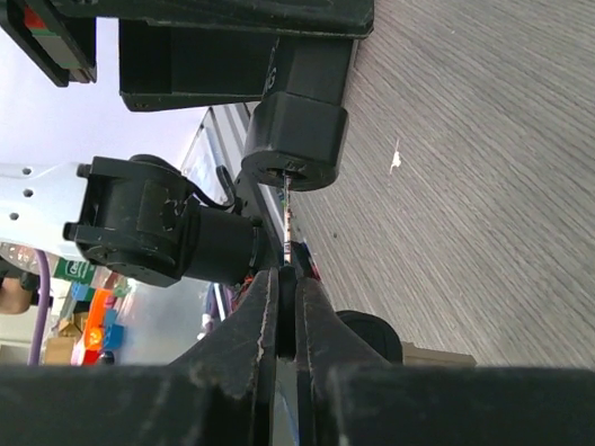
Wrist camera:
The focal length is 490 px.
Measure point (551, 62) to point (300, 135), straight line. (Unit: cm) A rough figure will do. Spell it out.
Sixteen centimetres
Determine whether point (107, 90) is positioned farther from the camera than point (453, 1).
Yes
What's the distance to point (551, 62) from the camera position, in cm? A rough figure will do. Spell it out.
Twenty-three centimetres
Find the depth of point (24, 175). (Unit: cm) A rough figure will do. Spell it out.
Thirty-five centimetres
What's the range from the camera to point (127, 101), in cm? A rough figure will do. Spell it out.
Eighteen centimetres
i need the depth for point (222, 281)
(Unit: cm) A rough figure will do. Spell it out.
Forty-two centimetres
